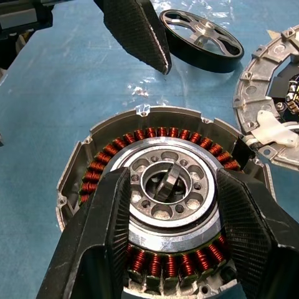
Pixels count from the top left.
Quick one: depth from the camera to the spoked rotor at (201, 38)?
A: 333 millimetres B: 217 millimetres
B
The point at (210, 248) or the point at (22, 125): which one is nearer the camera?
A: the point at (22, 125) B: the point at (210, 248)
B
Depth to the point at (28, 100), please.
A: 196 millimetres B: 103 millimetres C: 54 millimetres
A
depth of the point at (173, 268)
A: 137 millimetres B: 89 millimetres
B
